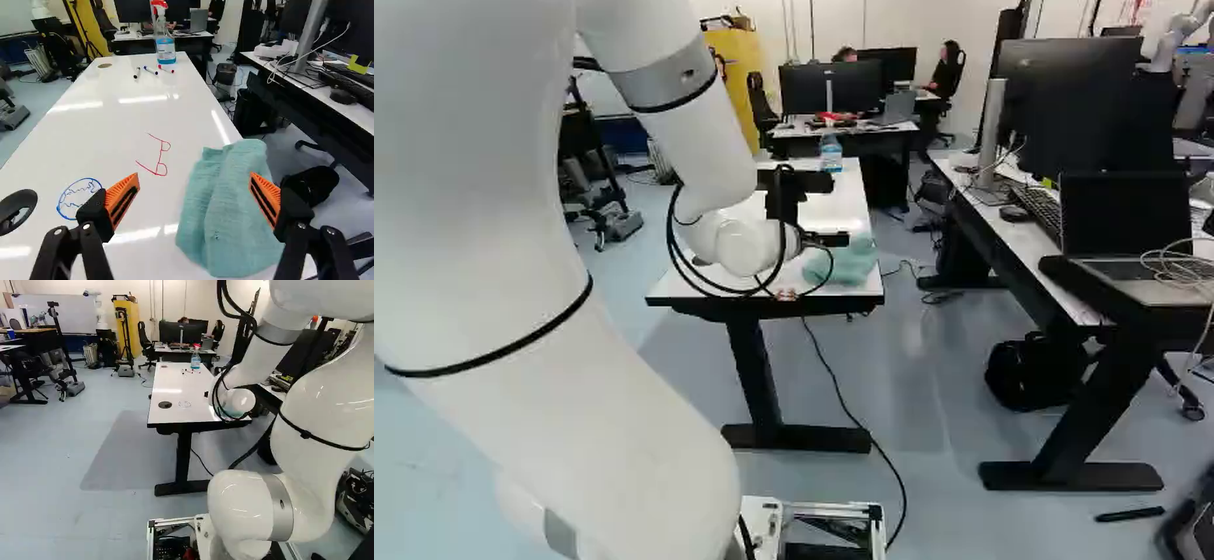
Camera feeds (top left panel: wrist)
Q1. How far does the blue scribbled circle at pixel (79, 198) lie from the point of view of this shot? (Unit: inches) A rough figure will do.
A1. 10

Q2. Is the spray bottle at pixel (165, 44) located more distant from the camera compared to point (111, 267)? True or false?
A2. True

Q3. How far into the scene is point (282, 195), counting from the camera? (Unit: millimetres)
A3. 123

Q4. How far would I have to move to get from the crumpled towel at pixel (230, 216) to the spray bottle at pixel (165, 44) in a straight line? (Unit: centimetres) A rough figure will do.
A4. 87

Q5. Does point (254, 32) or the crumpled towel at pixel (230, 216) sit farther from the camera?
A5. point (254, 32)

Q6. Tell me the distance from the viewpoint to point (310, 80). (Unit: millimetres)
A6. 637

